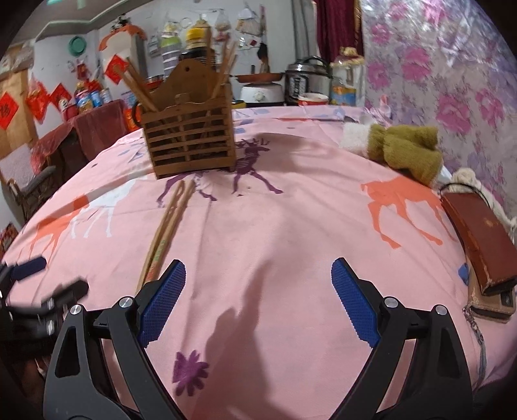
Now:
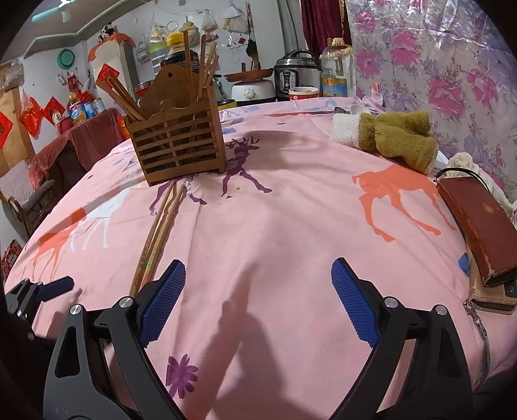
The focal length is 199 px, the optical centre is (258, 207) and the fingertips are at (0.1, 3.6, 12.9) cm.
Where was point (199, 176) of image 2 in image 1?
[209, 173]
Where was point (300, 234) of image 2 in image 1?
[311, 236]
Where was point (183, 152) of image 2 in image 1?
[194, 147]
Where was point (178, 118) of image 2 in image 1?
[192, 113]
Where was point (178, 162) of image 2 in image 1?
[189, 157]
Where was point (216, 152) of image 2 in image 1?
[228, 150]
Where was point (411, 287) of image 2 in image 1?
[415, 293]
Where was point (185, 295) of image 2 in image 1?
[195, 290]
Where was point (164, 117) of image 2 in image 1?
[178, 111]
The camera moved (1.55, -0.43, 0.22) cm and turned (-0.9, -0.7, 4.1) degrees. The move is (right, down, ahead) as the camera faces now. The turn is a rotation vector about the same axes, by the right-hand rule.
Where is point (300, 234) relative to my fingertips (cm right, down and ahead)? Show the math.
Same point in image 1: (311, 236)
Lens distortion: too large to triangulate
Depth by eye ≈ 18.1 cm
Right of the camera ≈ 3.9 cm
Down from the camera ≈ 2.6 cm
From the fingertips = (right, down, depth) − fingertips = (3.9, 2.6, 18.1) − (0.1, 3.6, 12.9) = (3.8, -1.0, 5.2) cm
If I closed now, would that point be between the fingertips? no
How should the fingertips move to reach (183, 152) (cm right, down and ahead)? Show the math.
Same point in image 1: (194, 147)
Lens distortion: too large to triangulate
Depth by eye ≈ 29.4 cm
Right of the camera ≈ -12.0 cm
Down from the camera ≈ -8.7 cm
From the fingertips = (right, down, depth) − fingertips = (-12.0, -8.7, 29.4) − (0.1, 3.6, 12.9) = (-12.1, -12.3, 16.5) cm
If I closed now, would that point be between the fingertips? no
